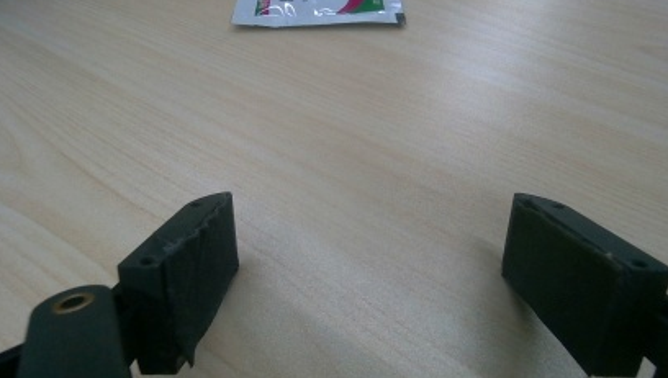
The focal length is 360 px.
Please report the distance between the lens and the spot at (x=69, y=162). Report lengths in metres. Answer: 0.130 m
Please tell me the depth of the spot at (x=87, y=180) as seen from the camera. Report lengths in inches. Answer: 4.9 in
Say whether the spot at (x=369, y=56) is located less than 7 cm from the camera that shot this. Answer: no
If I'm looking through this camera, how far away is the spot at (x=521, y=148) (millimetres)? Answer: 134 mm
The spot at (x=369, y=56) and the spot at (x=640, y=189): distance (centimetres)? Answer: 11.8 cm
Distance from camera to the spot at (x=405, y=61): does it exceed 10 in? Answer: no
